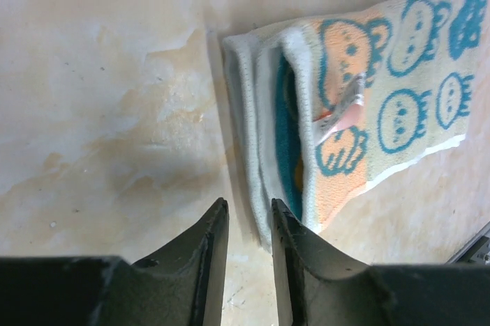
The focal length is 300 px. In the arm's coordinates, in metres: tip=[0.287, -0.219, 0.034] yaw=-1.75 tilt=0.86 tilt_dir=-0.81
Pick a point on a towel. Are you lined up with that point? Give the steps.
Towel: pixel (401, 44)
Where the gripper would land, going straight down: (225, 194)
Error right in the image ≈ 0.110 m
Error up in the image ≈ 0.087 m
Image right, in the arm's axes = (cos(yaw), sin(yaw)) = (cos(-1.75), sin(-1.75)) = (-0.178, -0.984)
Image up, in the arm's axes = (-sin(yaw), cos(yaw)) = (0.984, -0.178)
Move = error right * image right + error up * image up = 0.110 * (-0.178, -0.984) + 0.087 * (0.984, -0.178) = (0.066, -0.124) m
Target = tip + move = (0.287, -0.219) + (0.066, -0.124) = (0.353, -0.343) m
Length of the move = sqrt(0.066^2 + (-0.124)^2) = 0.140 m
Lined up (within 0.02 m)? 0.140 >= 0.02, so no
